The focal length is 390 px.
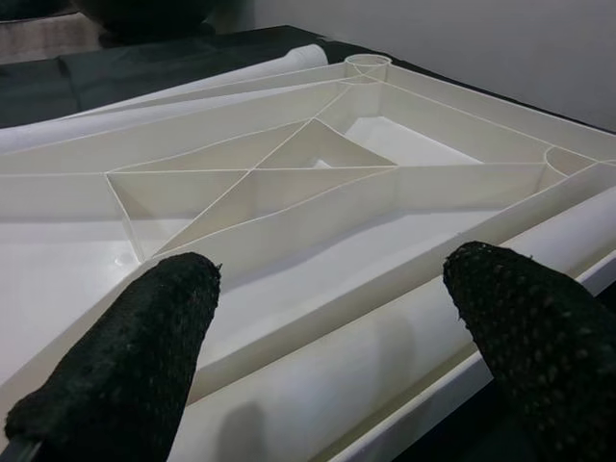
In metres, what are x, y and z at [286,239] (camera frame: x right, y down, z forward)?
(-0.015, 0.004, 0.218)

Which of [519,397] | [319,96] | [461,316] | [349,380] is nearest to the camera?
[519,397]

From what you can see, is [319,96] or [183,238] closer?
[183,238]

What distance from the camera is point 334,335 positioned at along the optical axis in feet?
0.453

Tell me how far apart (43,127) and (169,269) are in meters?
0.264

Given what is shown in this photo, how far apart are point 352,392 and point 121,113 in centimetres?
27.1

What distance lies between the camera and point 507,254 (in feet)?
0.283

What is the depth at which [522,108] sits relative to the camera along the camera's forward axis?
32.8 cm

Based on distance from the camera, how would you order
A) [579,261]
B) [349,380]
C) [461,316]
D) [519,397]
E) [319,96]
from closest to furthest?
[519,397] → [461,316] → [349,380] → [579,261] → [319,96]

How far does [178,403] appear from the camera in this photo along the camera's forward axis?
2.90 inches

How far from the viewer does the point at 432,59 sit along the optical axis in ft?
1.836

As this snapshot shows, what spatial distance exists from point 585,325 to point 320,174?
0.198 m

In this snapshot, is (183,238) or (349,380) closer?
(349,380)

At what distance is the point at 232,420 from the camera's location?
0.112 m

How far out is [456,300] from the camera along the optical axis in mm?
97

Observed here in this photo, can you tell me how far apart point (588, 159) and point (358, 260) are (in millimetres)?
174

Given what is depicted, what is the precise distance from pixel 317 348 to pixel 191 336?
0.061 m

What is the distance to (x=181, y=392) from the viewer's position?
0.247 feet

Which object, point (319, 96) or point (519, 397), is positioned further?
point (319, 96)

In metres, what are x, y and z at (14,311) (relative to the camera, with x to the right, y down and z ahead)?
(-0.153, 0.041, 0.202)

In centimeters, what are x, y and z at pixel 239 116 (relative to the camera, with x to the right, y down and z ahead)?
(-6.3, -9.7, 33.5)

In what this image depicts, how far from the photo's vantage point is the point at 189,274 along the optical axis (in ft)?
0.273

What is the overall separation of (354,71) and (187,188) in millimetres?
256
